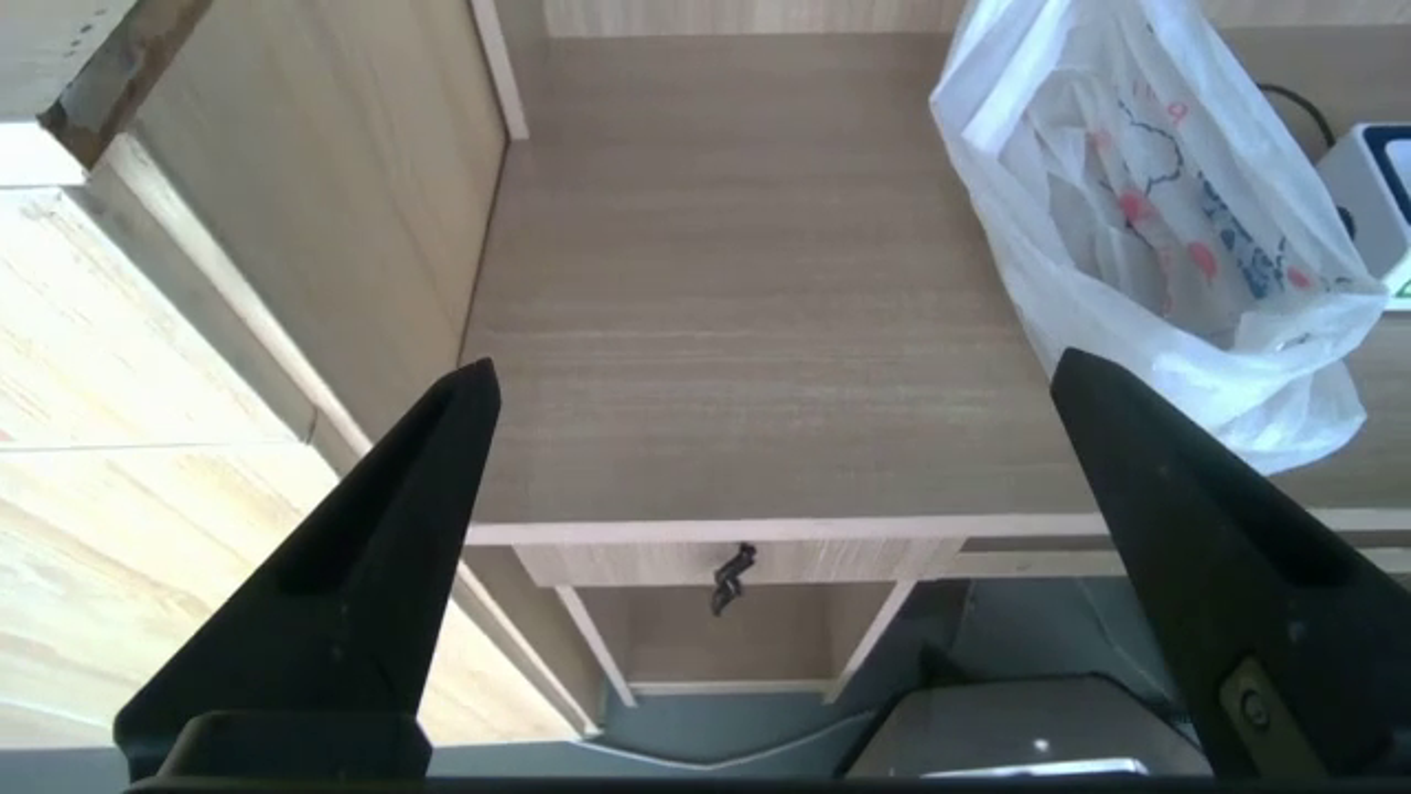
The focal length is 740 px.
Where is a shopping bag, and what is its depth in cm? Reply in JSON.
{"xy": [1169, 199], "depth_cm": 48.5}
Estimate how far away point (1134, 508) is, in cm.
10.4
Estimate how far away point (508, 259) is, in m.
0.504
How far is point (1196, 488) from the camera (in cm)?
9.1
